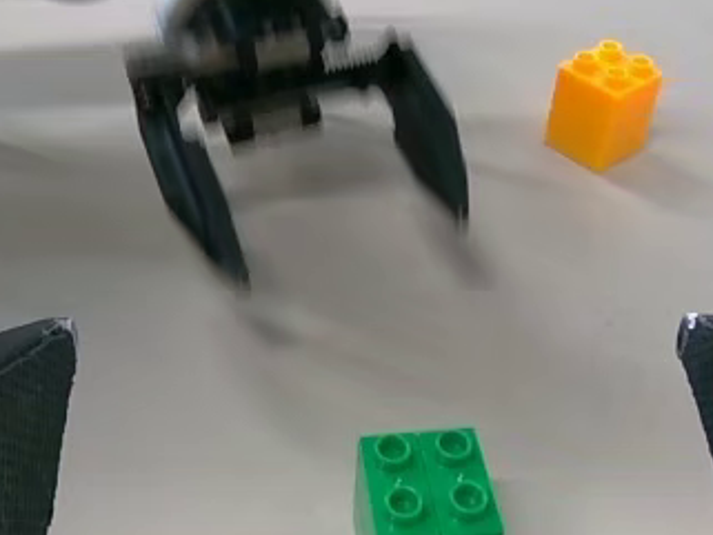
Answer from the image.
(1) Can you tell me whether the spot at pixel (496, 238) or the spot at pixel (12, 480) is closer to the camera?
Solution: spot at pixel (12, 480)
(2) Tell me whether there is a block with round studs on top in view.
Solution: Yes, a block with round studs is in view.
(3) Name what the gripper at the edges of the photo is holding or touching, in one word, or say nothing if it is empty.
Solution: Nothing
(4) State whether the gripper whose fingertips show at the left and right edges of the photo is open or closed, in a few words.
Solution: It is open.
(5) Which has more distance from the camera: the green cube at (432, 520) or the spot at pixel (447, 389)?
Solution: spot at pixel (447, 389)
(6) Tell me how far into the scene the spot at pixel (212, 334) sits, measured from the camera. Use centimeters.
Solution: 30.0
